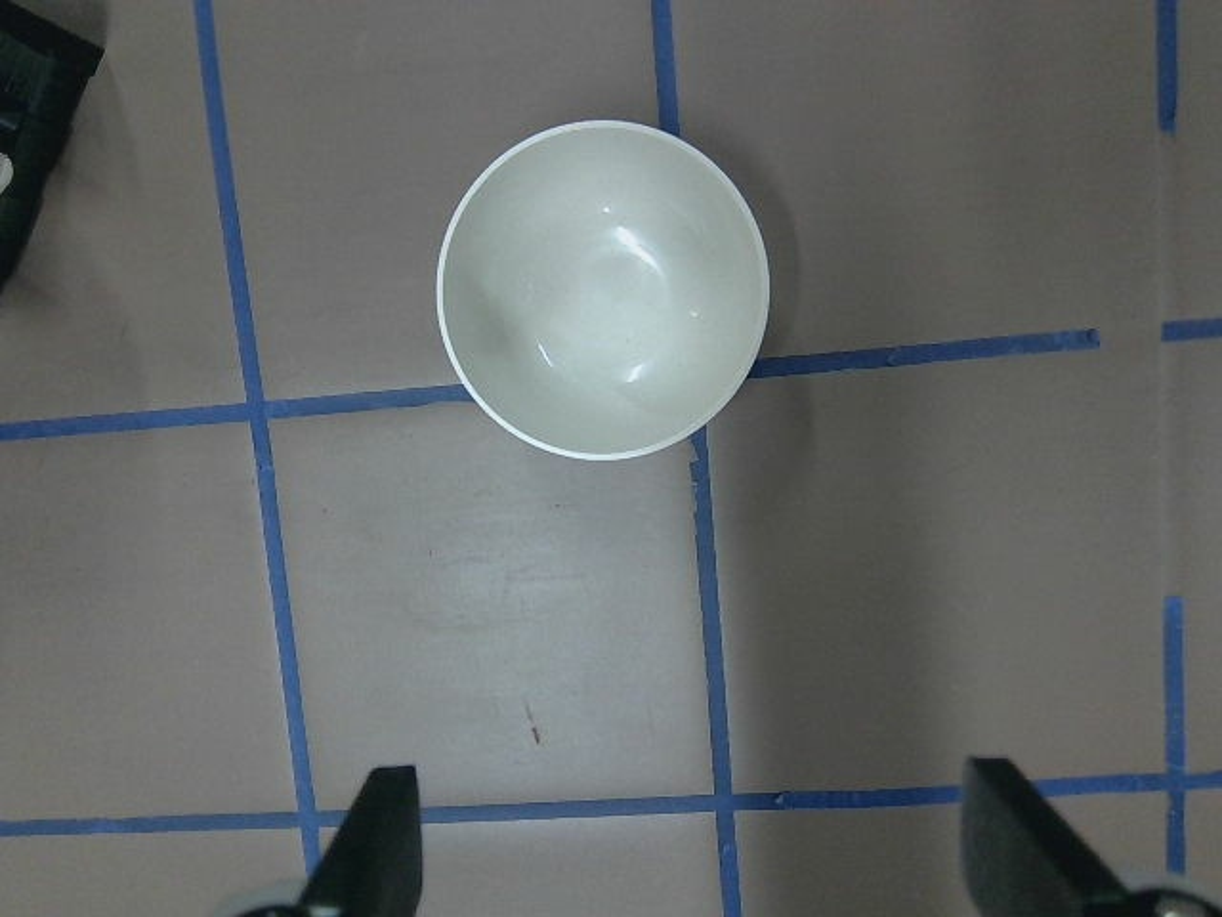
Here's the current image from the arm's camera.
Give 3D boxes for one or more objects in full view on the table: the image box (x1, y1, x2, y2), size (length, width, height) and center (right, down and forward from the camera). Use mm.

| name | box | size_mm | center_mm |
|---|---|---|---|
| white bowl | [437, 120, 769, 460] | [146, 145, 66] | [-2, -78, 432] |

